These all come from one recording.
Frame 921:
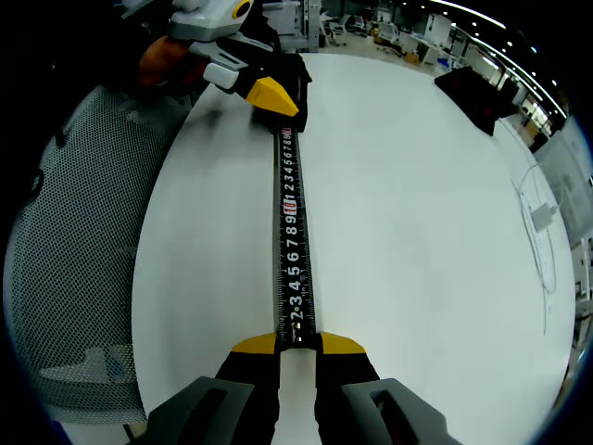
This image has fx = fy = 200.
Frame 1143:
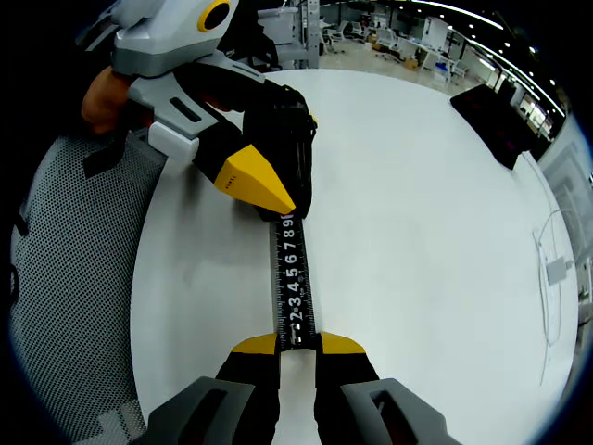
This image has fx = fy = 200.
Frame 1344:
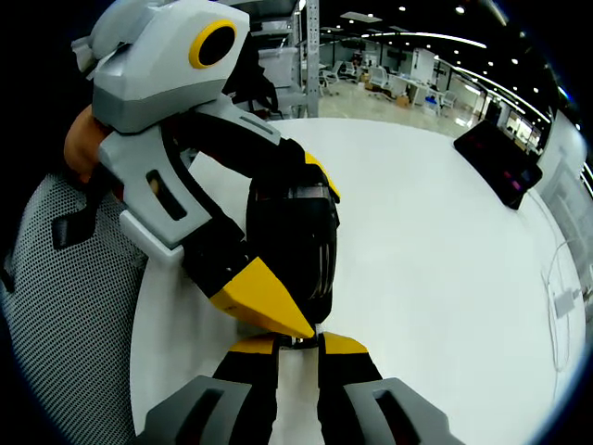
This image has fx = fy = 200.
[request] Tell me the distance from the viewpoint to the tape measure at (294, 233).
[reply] 9.3 centimetres
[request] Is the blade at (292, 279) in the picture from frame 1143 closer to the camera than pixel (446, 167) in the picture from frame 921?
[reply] Yes
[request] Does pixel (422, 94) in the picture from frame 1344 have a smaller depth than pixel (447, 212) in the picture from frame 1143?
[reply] No
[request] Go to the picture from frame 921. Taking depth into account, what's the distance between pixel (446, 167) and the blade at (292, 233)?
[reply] 20.1 centimetres
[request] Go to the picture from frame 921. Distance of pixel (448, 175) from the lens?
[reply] 17.0 centimetres
